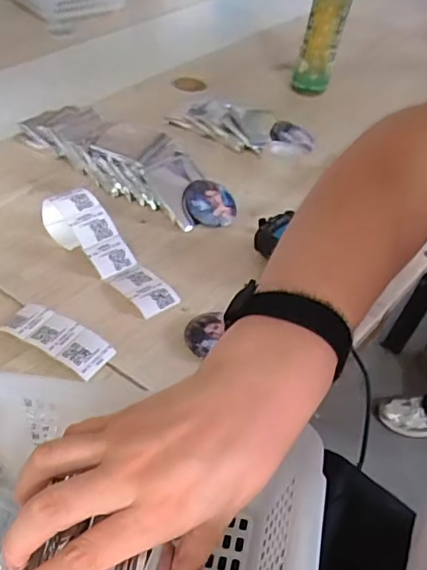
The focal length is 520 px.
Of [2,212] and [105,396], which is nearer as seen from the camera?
[105,396]

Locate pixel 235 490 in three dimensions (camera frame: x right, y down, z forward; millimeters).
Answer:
(12, 112, 269)

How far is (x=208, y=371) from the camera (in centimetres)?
29.8

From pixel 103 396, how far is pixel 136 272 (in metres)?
0.18

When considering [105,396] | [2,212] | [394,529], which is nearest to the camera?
[105,396]

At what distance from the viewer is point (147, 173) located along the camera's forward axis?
0.72 m

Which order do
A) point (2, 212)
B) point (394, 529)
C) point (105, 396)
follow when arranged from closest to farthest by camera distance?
point (105, 396)
point (394, 529)
point (2, 212)

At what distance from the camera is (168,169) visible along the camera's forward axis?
2.456 ft

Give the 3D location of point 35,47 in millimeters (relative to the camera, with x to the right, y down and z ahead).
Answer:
(-382, -465, 1241)

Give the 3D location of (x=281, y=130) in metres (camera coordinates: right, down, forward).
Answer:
(0.095, -0.215, 0.931)

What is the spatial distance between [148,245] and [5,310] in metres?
0.20

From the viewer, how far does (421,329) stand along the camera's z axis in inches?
66.64

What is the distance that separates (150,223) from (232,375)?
1.498 feet

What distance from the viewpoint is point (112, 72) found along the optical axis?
1277mm

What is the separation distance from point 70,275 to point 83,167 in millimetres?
221

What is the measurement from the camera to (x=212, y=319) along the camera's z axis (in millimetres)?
570

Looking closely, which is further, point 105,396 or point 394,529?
point 394,529

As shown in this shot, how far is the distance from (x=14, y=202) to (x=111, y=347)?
0.30 meters

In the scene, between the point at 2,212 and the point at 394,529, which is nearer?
the point at 394,529

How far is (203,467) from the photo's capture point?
26.3cm

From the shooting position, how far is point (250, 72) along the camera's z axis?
3.712 ft

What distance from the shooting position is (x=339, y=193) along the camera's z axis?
38.7 centimetres

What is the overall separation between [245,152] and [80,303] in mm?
413
